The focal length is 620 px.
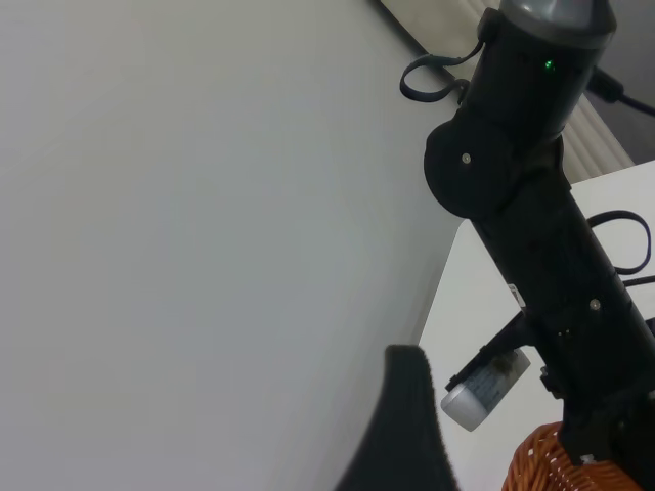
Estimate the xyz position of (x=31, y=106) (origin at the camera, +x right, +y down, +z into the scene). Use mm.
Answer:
(-295, -143, 618)

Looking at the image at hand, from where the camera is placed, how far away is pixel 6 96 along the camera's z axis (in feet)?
1.977

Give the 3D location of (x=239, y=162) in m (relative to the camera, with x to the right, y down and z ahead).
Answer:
(-0.118, -0.115, 0.789)

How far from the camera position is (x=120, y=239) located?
651 mm

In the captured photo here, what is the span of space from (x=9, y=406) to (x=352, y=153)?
583mm

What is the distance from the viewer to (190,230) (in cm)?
71.4

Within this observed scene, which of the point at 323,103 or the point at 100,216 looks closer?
the point at 100,216

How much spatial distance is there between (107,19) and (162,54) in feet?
0.223

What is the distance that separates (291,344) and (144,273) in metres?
0.210

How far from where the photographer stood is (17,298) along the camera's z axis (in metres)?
0.569

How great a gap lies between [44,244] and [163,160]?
6.69 inches

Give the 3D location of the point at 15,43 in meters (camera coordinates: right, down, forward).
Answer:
(-0.313, -0.207, 0.622)

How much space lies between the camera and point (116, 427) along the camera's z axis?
1.997 ft

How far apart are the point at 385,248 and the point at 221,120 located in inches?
12.58

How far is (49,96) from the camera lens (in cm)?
63.3

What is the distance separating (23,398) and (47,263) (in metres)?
0.124

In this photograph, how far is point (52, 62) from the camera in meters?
0.644

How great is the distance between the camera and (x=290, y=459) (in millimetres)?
745

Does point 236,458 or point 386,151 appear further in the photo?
point 386,151

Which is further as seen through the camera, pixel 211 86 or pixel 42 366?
pixel 211 86

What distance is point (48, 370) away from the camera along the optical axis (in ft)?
1.885
